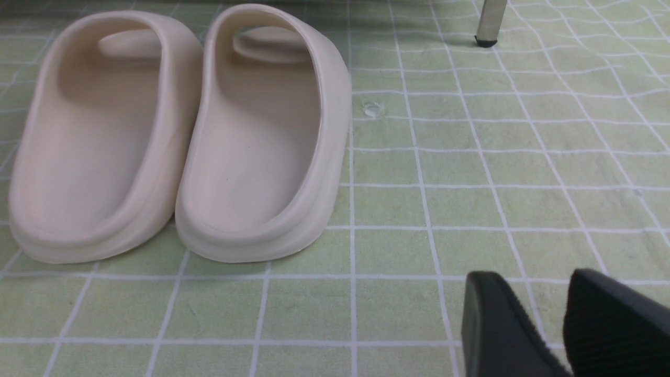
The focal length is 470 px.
Q: What's the camera's distance to the point at (70, 352)?
(A) 4 inches
(B) 11 inches
(C) 18 inches
(D) 6 inches
A: B
Q: Using depth, how far is the point at (314, 354) from the point at (170, 110)?
(A) 16 inches
(B) 7 inches
(C) 3 inches
(D) 2 inches
A: B
Q: between the point at (170, 110) and the point at (314, 354) which is further from camera
(A) the point at (314, 354)
(B) the point at (170, 110)
A: B
Q: Estimate the distance between the camera and the point at (514, 72).
(A) 7 inches
(B) 12 inches
(C) 19 inches
(D) 5 inches
A: C
Q: Please tell me the depth of the point at (446, 343) as seen from the camera.
(A) 4 inches
(B) 10 inches
(C) 6 inches
A: B
Q: Distance between the point at (70, 352) and the point at (324, 120) please
(A) 13 inches
(B) 37 inches
(C) 8 inches
(D) 22 inches
A: C
